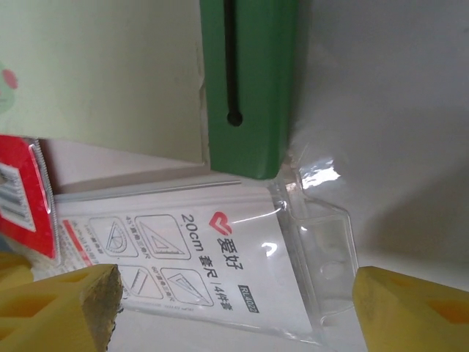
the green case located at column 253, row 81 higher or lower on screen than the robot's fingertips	Higher
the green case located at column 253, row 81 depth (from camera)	70 millimeters
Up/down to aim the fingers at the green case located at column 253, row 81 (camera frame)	Up
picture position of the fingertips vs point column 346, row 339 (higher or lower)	Higher
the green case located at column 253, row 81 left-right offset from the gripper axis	Right: 3 millimeters
